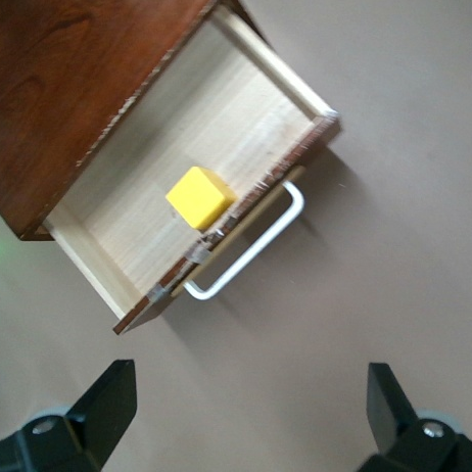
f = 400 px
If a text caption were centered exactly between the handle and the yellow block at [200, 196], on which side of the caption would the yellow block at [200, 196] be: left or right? Left.
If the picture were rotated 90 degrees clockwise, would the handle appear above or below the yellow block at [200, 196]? Below.
